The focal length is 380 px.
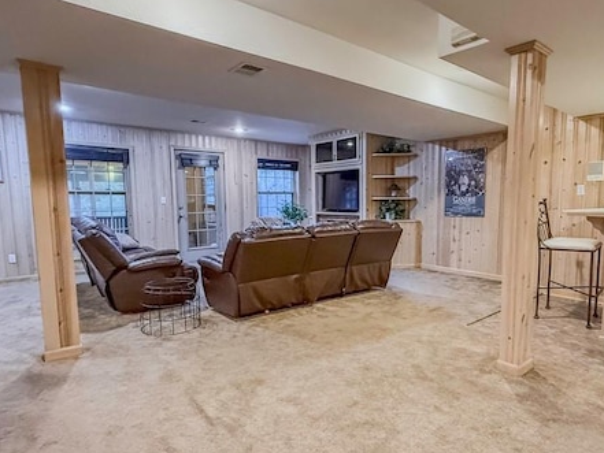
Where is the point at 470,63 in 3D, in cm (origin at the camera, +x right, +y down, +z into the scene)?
(124, -119, 270)

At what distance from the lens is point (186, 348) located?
306 centimetres

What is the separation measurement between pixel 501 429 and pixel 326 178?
597 centimetres

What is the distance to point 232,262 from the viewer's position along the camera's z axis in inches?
142

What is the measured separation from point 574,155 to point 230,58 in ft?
13.1

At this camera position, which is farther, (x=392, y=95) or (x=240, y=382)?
(x=392, y=95)

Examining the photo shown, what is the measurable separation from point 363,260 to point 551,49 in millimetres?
2816

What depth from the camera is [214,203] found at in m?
7.91

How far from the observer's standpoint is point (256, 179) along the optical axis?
27.3 feet

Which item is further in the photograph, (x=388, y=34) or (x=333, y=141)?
(x=333, y=141)

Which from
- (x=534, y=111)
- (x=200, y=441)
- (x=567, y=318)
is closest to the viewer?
(x=200, y=441)

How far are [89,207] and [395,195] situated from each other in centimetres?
514

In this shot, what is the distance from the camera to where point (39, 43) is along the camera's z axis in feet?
8.47

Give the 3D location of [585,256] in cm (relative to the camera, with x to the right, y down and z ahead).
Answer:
(328, 35, 406)

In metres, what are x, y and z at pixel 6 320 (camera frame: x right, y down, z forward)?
(-2.86, 0.94, 3.98)

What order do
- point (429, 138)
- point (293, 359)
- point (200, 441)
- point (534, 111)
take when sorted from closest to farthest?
1. point (200, 441)
2. point (534, 111)
3. point (293, 359)
4. point (429, 138)

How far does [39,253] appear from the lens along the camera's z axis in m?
2.87

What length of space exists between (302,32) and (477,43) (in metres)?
1.27

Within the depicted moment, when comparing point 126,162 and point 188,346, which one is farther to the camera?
point 126,162

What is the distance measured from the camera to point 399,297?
14.5 ft

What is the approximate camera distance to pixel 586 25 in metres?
2.05

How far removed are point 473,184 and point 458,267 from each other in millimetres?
1336

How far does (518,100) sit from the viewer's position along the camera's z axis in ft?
7.52
